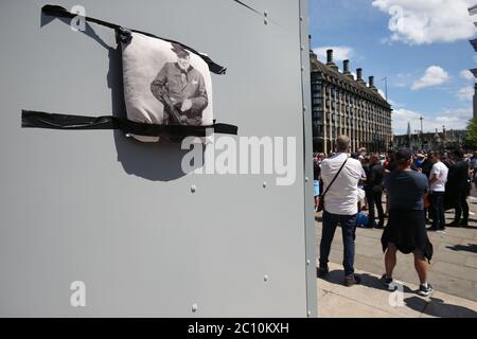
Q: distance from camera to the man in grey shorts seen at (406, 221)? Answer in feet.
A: 13.7
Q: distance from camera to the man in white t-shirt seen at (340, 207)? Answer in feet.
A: 14.5
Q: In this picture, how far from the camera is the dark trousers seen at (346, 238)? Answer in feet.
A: 14.6
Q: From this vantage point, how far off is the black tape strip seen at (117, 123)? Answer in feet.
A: 5.9
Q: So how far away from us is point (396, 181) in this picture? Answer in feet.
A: 13.9
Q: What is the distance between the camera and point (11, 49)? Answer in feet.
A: 5.2
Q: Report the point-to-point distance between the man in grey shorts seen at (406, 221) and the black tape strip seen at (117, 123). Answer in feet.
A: 11.6
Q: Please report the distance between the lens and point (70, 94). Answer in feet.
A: 5.6
